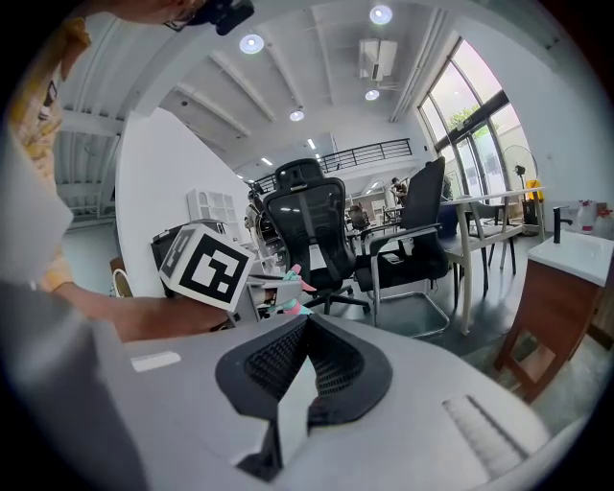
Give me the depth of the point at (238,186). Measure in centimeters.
360.4 centimeters

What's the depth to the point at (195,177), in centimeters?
226.8 centimeters

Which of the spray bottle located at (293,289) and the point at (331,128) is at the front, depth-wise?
the spray bottle located at (293,289)

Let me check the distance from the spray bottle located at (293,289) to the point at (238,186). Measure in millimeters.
4225 millimeters

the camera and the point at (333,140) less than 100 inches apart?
no

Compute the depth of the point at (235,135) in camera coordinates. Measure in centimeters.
517.0 centimeters

